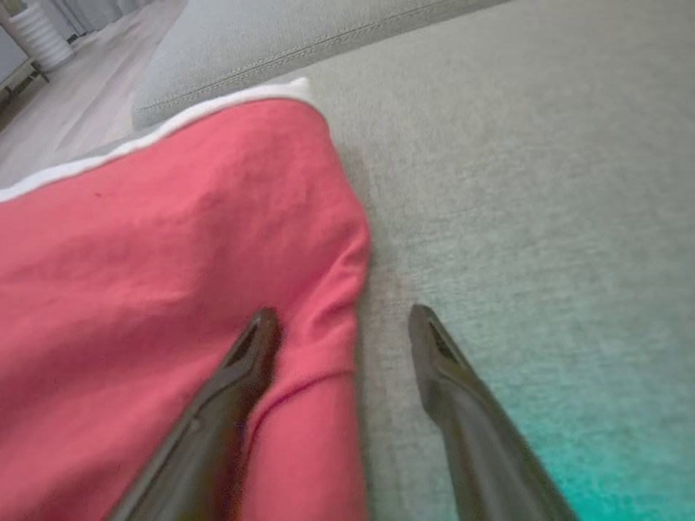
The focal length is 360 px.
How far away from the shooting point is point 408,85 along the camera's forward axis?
0.181 metres

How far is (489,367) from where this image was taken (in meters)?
0.086

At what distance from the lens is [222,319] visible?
0.095 m

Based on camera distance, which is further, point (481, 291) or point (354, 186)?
point (354, 186)

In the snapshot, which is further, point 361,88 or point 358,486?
point 361,88

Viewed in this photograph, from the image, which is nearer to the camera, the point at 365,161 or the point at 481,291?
the point at 481,291

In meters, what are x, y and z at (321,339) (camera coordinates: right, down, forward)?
(-0.007, 0.021, 0.093)

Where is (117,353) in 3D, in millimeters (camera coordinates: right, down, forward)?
(-56, 23, 83)

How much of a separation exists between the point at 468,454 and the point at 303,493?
32 millimetres

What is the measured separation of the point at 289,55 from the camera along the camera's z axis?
390 mm

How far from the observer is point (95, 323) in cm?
8.2

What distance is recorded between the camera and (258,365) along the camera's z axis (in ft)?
0.277

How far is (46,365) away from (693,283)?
156 mm

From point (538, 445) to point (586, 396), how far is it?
1.6 cm

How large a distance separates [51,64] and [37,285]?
342.4 centimetres

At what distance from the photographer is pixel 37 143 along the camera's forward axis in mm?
1620

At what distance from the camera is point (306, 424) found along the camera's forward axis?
0.075m

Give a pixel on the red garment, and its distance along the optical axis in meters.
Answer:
(113,274), 0.091 meters

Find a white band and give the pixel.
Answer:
(163, 134)
